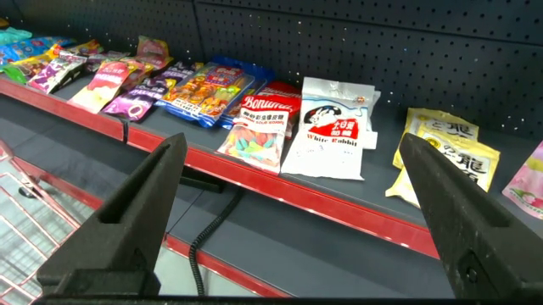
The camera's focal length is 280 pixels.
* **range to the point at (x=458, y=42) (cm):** 50.7
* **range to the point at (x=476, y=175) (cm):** 45.5
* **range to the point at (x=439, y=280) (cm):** 75.6
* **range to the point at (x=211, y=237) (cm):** 86.1
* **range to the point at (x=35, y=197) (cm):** 108.3
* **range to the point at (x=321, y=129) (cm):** 51.5
